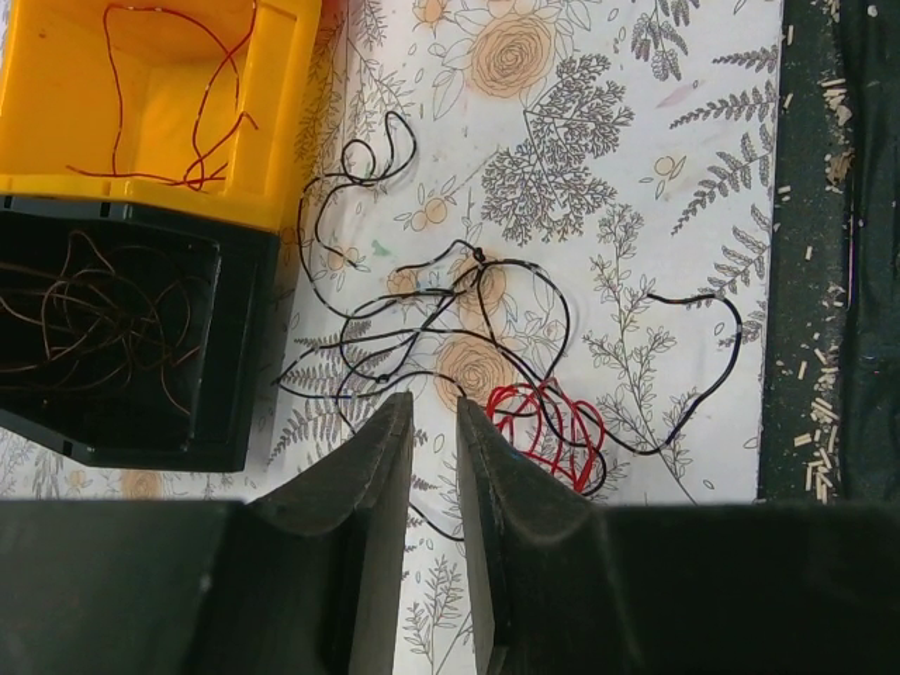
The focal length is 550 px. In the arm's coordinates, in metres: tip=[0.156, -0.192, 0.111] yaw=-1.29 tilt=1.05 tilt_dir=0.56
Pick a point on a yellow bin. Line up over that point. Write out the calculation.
Yellow bin: at (63, 111)
Going straight down, the gripper lands at: (536, 407)
Gap right in the image ~ -0.273 m
Gap up in the image ~ 0.175 m
Image right, in the arm's axes = (cos(yaw), sin(yaw)) = (cos(-1.29), sin(-1.29)) = (0.277, -0.961)
Image up, in the arm's axes = (-sin(yaw), cos(yaw)) = (0.961, 0.277)
Move = gap right * image right + gap up * image up = -0.273 * (0.277, -0.961) + 0.175 * (0.961, 0.277) = (0.093, 0.311) m
Target = tip + move = (0.156, -0.192) + (0.093, 0.311) = (0.249, 0.119) m
Distance to move = sqrt(0.093**2 + 0.311**2) = 0.325 m
Lined up before moving (within 0.02 m)? 0.325 >= 0.02, so no
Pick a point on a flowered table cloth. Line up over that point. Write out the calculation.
Flowered table cloth: at (595, 134)
Going straight down, the gripper lands at: (536, 407)
Gap right in the image ~ 0.029 m
Gap up in the image ~ 0.114 m
Image right, in the arm's axes = (cos(yaw), sin(yaw)) = (cos(-1.29), sin(-1.29)) = (0.277, -0.961)
Image up, in the arm's axes = (-sin(yaw), cos(yaw)) = (0.961, 0.277)
Move = gap right * image right + gap up * image up = 0.029 * (0.277, -0.961) + 0.114 * (0.961, 0.277) = (0.118, 0.004) m
Target = tip + move = (0.156, -0.192) + (0.118, 0.004) = (0.274, -0.188) m
Distance to move = sqrt(0.118**2 + 0.004**2) = 0.118 m
Lined up before moving (within 0.02 m)? 0.118 >= 0.02, so no
